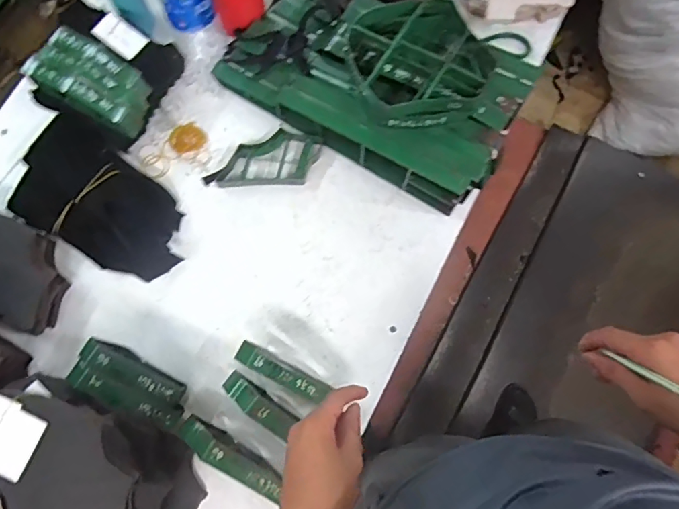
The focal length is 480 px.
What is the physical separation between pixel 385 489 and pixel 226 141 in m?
0.643

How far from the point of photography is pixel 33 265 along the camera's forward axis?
76.1 centimetres

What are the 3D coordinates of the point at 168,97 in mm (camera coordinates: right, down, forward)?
(-325, -298, 906)

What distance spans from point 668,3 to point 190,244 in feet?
4.606

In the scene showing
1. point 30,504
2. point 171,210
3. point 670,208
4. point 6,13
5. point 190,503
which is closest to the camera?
point 30,504

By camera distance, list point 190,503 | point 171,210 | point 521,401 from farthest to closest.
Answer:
point 521,401 → point 171,210 → point 190,503

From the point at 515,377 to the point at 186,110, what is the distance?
45.56 inches

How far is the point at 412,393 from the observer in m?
1.432

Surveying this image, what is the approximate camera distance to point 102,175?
789 mm

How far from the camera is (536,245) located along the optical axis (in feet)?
5.044

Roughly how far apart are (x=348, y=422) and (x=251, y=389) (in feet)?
0.880

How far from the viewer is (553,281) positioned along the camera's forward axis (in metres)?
1.512

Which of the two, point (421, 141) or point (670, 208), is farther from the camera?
point (670, 208)

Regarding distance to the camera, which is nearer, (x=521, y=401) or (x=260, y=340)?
(x=260, y=340)

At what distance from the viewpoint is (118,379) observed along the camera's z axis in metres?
0.688

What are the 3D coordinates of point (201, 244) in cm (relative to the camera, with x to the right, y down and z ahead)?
(-24.3, -1.7, 84.1)

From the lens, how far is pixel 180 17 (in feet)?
2.488

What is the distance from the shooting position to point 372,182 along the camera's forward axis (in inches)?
34.47

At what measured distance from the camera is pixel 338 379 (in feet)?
2.611

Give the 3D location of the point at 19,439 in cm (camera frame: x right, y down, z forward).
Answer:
(-37.3, 21.6, 55.5)

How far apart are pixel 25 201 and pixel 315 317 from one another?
21.10 inches

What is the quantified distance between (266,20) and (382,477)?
822mm

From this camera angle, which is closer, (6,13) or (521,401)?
(521,401)
